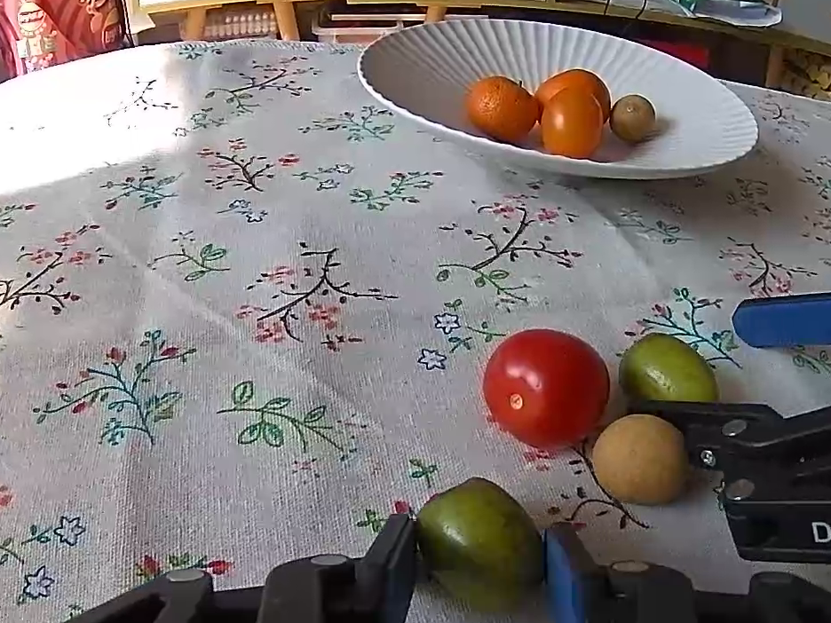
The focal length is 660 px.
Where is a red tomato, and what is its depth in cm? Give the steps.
Position in the image: (546, 387)
Endpoints: (484, 366), (604, 410)
Apparent span = √((604 - 484)² + (410 - 366)²) = 128 px
Real span ≈ 3.6 cm
Distance = focal length × real span / apparent span = 660 × 3.6 / 128 = 18.6 cm
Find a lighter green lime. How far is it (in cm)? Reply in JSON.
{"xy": [667, 374], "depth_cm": 19.6}
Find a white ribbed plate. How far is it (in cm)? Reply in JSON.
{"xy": [429, 73], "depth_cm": 33.7}
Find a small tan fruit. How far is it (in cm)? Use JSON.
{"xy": [640, 459], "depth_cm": 17.6}
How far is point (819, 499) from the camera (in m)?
0.122
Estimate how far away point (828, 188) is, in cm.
37.6
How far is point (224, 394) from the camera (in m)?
0.194
